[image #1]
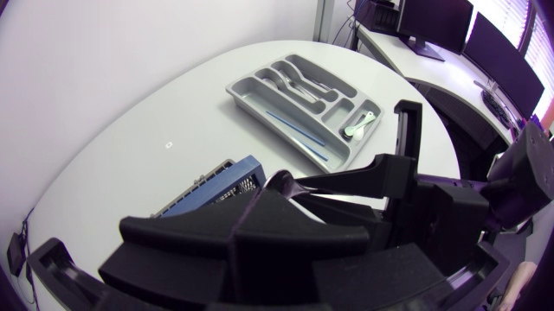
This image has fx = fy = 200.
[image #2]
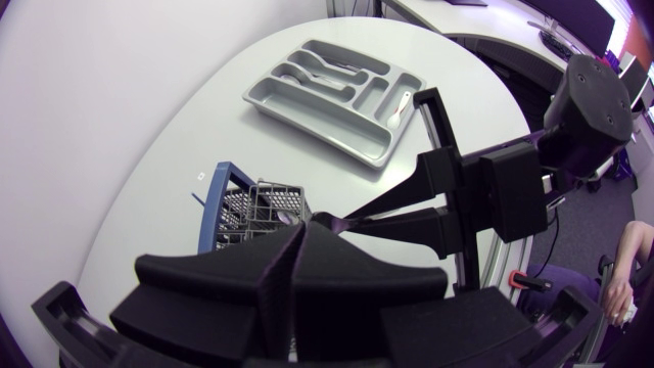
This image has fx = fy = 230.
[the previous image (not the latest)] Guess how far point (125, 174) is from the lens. 40.3 cm
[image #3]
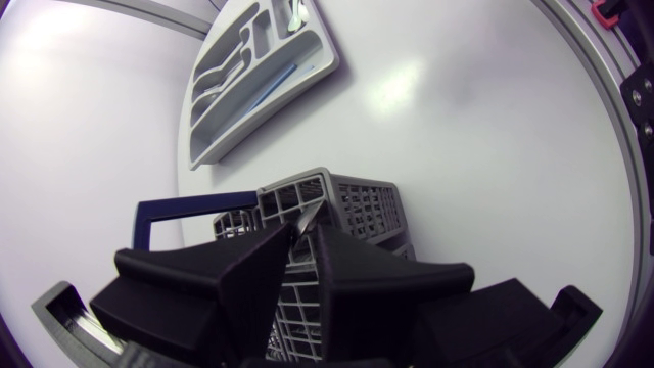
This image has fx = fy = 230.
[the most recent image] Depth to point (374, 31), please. 25.1 cm
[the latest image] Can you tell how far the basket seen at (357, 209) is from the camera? 14.7 cm
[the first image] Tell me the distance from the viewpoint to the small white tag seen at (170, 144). 45.9 cm
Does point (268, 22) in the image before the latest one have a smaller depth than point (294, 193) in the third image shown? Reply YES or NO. NO
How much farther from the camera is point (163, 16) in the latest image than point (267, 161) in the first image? 10.2 cm
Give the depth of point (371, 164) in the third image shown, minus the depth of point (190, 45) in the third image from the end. -37.1 cm
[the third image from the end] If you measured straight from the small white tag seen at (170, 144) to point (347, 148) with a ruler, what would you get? 43.1 cm
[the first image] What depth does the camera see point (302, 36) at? 107.6 cm
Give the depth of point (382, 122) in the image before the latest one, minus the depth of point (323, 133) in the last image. 20.0 cm
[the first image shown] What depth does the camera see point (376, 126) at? 49.3 cm
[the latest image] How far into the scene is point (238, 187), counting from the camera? 39.7 cm
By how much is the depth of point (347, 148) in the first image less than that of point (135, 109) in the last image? 18.6 cm
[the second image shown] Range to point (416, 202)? 14.2 cm
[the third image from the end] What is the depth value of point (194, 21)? 56.1 cm
